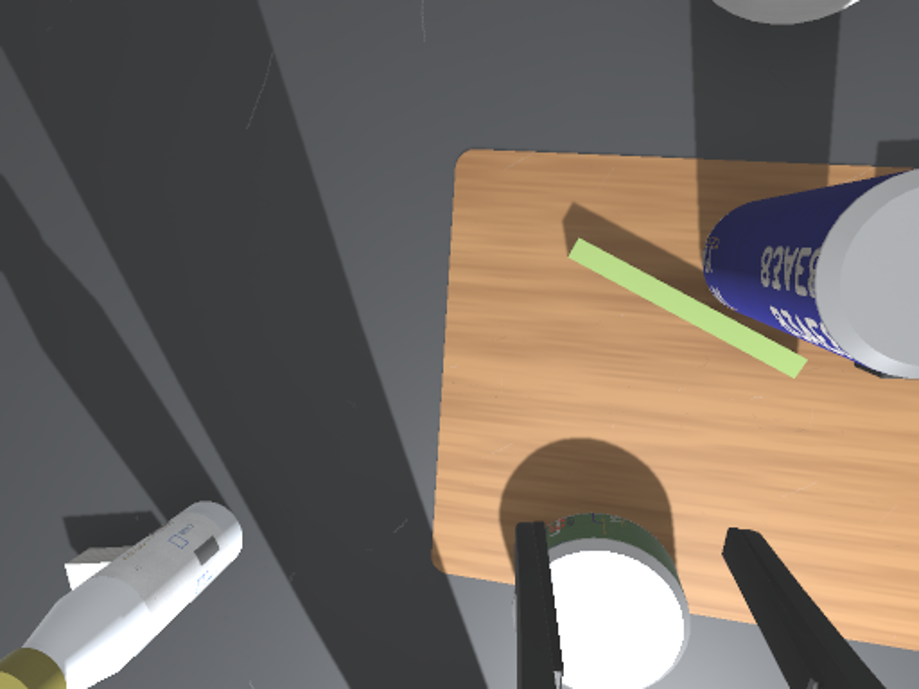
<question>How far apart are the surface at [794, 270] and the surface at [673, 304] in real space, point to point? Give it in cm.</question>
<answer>10.7 cm</answer>
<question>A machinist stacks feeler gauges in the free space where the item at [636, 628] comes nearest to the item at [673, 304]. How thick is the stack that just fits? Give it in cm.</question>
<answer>10.3 cm</answer>
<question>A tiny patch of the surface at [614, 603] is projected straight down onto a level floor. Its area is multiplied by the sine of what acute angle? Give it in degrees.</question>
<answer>90°</answer>
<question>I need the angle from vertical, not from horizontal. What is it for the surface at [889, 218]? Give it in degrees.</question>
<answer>90°</answer>
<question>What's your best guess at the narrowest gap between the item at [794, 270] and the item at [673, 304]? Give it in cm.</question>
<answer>0.4 cm</answer>
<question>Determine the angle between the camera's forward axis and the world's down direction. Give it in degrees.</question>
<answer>14°</answer>
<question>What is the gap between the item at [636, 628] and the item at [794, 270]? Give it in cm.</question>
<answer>11.8 cm</answer>
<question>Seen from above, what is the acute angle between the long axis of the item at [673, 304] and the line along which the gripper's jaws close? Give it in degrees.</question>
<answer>27°</answer>
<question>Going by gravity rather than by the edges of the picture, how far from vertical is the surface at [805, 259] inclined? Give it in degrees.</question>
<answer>0°</answer>
